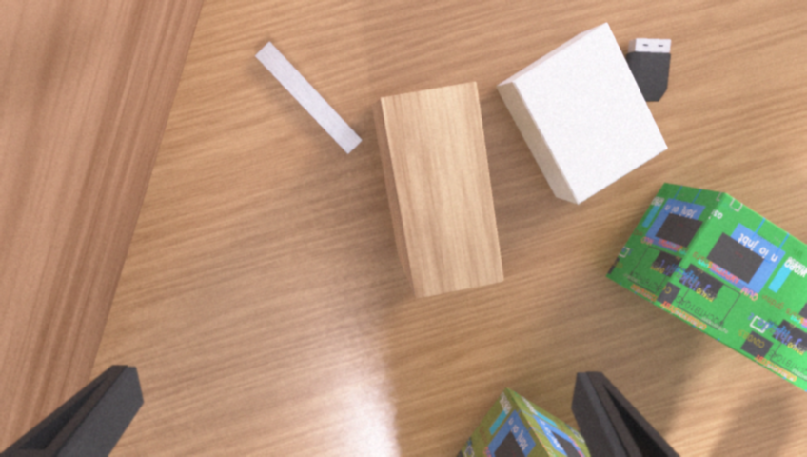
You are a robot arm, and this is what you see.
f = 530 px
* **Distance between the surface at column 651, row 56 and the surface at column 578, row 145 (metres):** 0.064m
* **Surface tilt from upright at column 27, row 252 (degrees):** 0°
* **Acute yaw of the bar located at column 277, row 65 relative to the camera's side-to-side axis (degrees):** 47°
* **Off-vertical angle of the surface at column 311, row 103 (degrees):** 90°
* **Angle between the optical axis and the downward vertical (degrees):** 12°
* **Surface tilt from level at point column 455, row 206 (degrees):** 0°
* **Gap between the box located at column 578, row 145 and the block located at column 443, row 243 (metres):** 0.027m
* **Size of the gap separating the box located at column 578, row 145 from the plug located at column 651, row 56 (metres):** 0.005m
